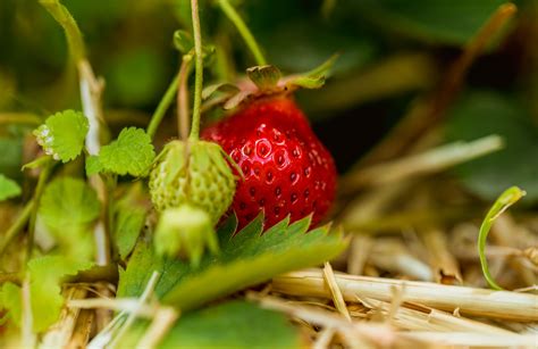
Q: Which is the far one, the strawberry calyx at (263, 84) or the unripe green strawberry at (193, 177)?
(A) the unripe green strawberry (B) the strawberry calyx
A: B
Q: How far does the green stem at (36, 206) lie from the point of view of this shot?
(A) 280 millimeters (B) 83 millimeters (C) 153 millimeters (D) 513 millimeters
A: A
Q: I want to know how far the ripe red strawberry at (276, 161) is from the camera.
(A) 833 millimeters (B) 266 millimeters (C) 1474 millimeters (D) 471 millimeters
A: B
Q: camera to the strawberry leaf at (232, 263) distance pls
(A) 406 millimeters (B) 255 millimeters
A: B
Q: How far is pixel (296, 209) from where the picture was taken?
(A) 84 millimeters (B) 269 millimeters (C) 483 millimeters (D) 150 millimeters
A: B
Q: whats closer to the camera pixel (403, 7) or pixel (287, 158)
(A) pixel (287, 158) (B) pixel (403, 7)
A: A
